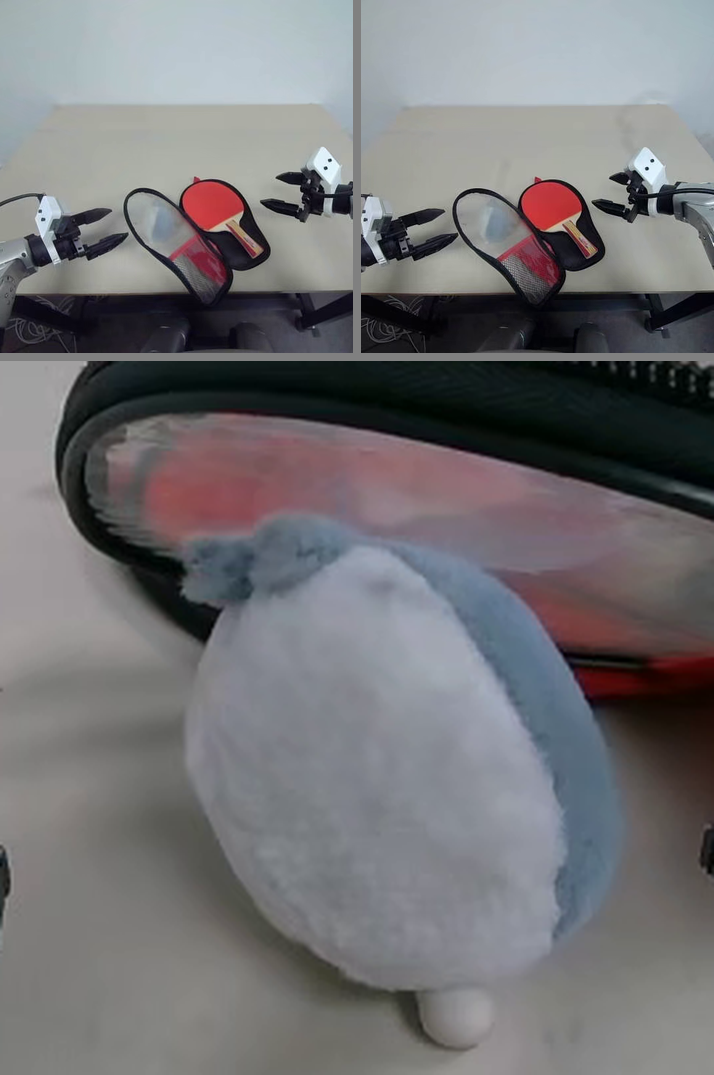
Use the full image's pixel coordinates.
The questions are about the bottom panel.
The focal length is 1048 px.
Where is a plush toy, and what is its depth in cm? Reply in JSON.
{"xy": [402, 761], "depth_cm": 14.0}
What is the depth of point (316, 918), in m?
0.157
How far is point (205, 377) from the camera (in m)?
0.138
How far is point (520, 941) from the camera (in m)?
0.151
